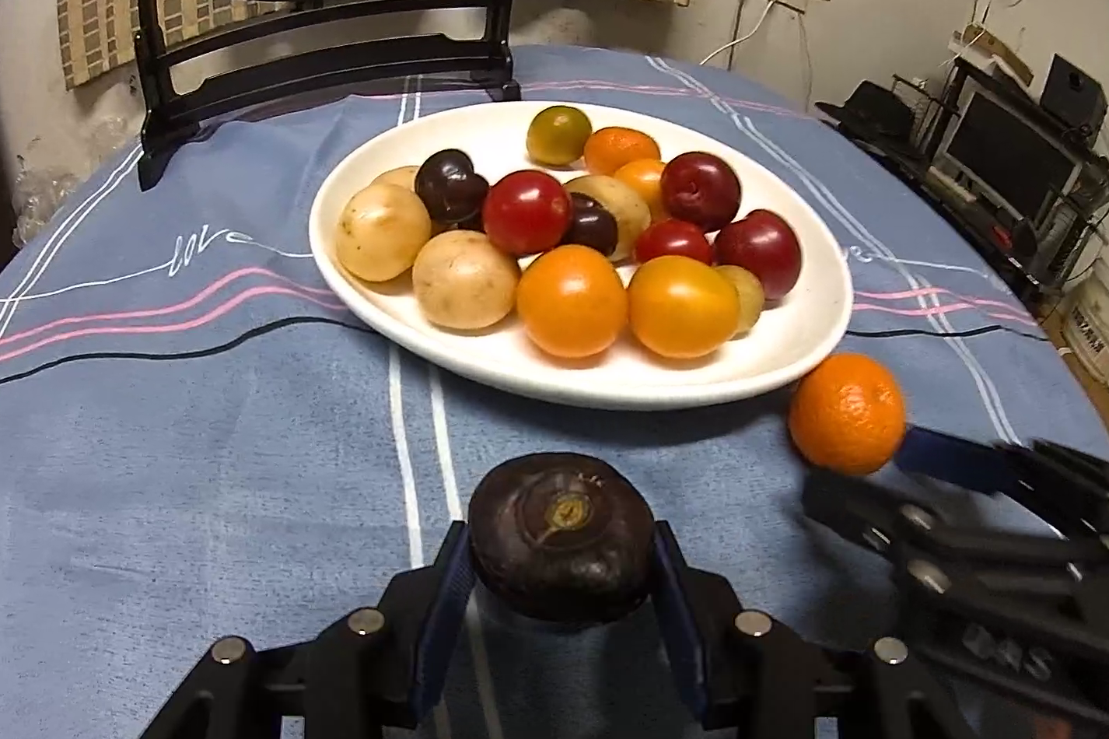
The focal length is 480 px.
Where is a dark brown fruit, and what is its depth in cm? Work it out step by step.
Location: (562, 537)
Endpoints: (470, 535), (653, 539)
Apparent size = sqrt((653 - 470)**2 + (539 - 535)**2) = 183 px
True size ~ 4.3 cm
Depth = focal length * true size / apparent size = 480 * 4.3 / 183 = 11.3 cm
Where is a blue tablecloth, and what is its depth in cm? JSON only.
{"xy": [169, 500], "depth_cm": 12.1}
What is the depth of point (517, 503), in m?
0.110
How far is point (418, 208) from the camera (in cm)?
16.5
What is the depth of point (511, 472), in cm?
11.7
